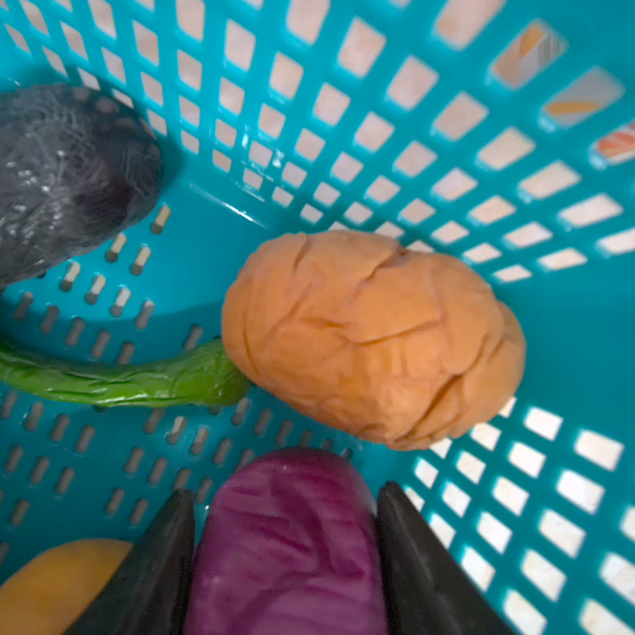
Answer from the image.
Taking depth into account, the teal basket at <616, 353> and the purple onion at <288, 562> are 0.09 metres apart.
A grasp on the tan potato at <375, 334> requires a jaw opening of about 0.04 metres.
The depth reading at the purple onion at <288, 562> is 0.07 metres.
